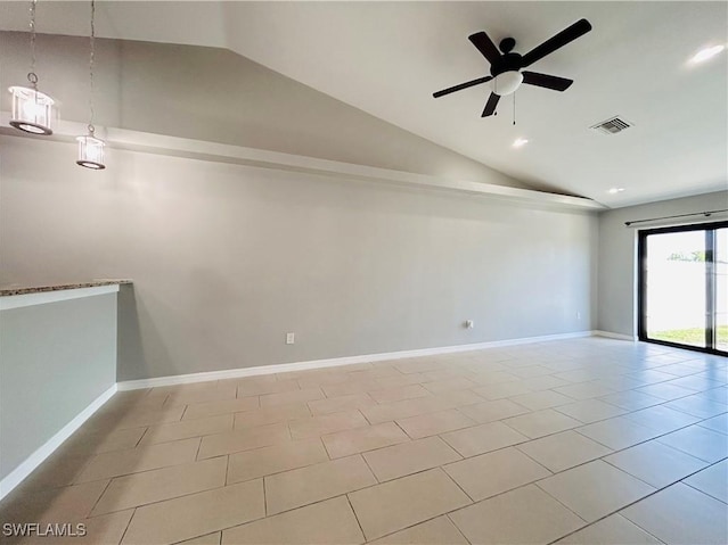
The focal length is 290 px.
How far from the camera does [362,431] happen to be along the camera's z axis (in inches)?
85.6

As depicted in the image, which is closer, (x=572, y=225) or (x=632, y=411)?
(x=632, y=411)

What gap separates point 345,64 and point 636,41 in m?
2.54

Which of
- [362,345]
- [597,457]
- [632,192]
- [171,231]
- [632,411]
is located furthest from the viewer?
[632,192]

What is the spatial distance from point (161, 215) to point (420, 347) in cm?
365

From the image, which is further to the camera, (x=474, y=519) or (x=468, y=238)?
(x=468, y=238)

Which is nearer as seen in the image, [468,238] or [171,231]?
[171,231]

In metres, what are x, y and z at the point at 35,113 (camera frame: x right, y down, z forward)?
(-1.85, -0.90, 1.61)

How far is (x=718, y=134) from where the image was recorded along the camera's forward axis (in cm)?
310

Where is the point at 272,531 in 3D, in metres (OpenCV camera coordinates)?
(-0.42, 1.20, 1.32)

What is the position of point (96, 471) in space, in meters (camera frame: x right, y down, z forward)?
(-1.60, 1.19, 1.70)

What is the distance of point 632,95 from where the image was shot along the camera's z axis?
9.13 ft

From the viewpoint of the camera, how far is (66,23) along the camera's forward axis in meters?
2.61

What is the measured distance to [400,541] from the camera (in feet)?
4.21

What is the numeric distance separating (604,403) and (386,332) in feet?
7.81

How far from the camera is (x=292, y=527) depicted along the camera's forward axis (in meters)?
1.35

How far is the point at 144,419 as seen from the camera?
231 cm

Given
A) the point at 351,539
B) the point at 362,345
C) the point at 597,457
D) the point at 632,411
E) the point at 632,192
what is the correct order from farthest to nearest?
1. the point at 632,192
2. the point at 362,345
3. the point at 632,411
4. the point at 597,457
5. the point at 351,539

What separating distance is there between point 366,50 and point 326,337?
3.21 meters

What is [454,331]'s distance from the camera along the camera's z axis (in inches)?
175

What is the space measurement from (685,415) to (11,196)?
20.7 ft

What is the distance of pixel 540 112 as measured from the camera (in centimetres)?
324

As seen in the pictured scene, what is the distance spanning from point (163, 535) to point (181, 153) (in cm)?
313
